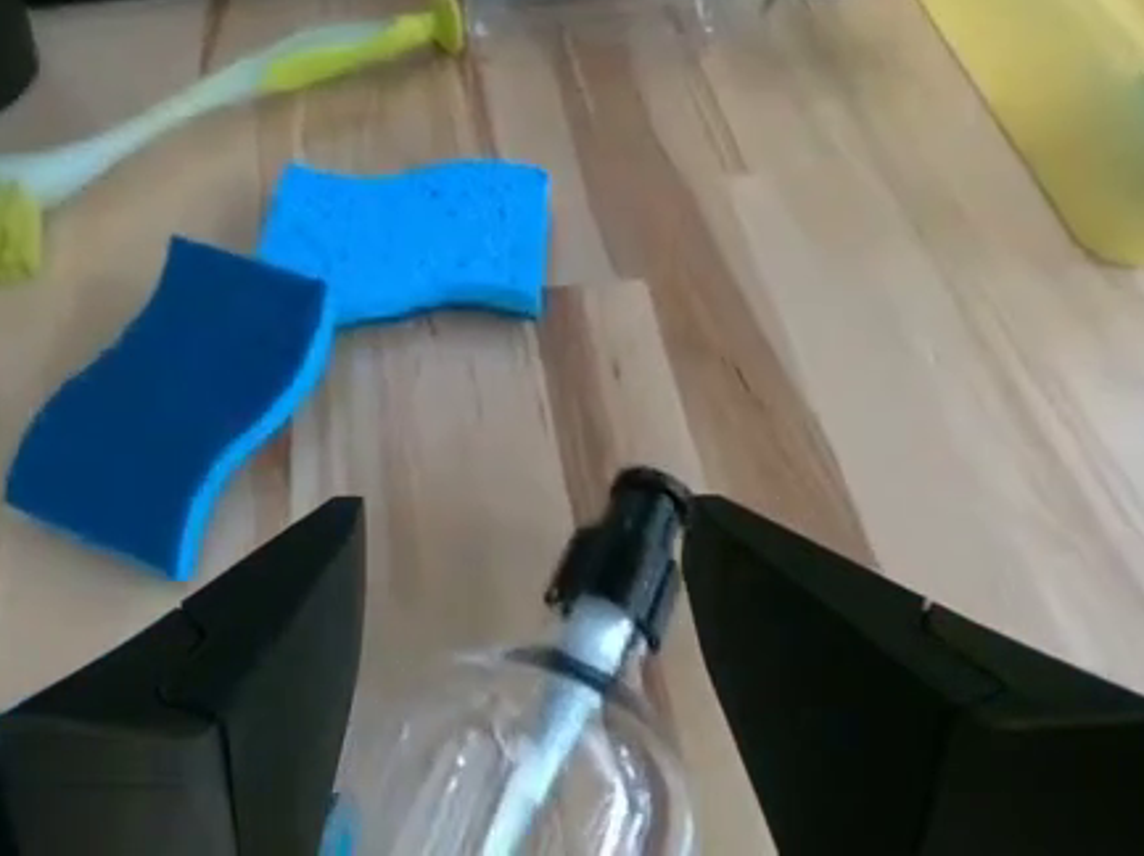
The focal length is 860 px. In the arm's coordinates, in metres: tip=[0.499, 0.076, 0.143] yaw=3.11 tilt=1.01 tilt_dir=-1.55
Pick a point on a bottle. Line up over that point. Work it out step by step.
Bottle: at (521, 764)
Going straight down, the gripper lands at: (544, 740)
Gap right in the picture ~ -0.005 m
Gap up in the picture ~ -0.005 m
Picture right, in the arm's axes = (cos(yaw), sin(yaw)) = (cos(3.11), sin(3.11)) = (-1.000, 0.032)
Picture up, in the arm's axes = (-sin(yaw), cos(yaw)) = (-0.032, -1.000)
Move = gap right * picture right + gap up * picture up = -0.005 * (-1.000, 0.032) + (-0.005) * (-0.032, -1.000) = (0.005, 0.005) m
New position = tip + move = (0.499, 0.076) + (0.005, 0.005) = (0.504, 0.081) m
Distance to move = sqrt(0.005**2 + 0.005**2) = 0.007 m
Already lined up (within 0.02 m)? 0.007 < 0.02, so yes
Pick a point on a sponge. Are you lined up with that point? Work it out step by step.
Sponge: at (143, 431)
Going straight down, the gripper lands at: (544, 740)
Gap right in the picture ~ -0.120 m
Gap up in the picture ~ 0.097 m
Picture right, in the arm's axes = (cos(yaw), sin(yaw)) = (cos(3.11), sin(3.11)) = (-1.000, 0.032)
Picture up, in the arm's axes = (-sin(yaw), cos(yaw)) = (-0.032, -1.000)
Move = gap right * picture right + gap up * picture up = -0.120 * (-1.000, 0.032) + 0.097 * (-0.032, -1.000) = (0.117, -0.101) m
New position = tip + move = (0.499, 0.076) + (0.117, -0.101) = (0.616, -0.025) m
Distance to move = sqrt(0.117**2 + (-0.101)**2) = 0.155 m
Lined up (within 0.02 m)? 0.155 >= 0.02, so no
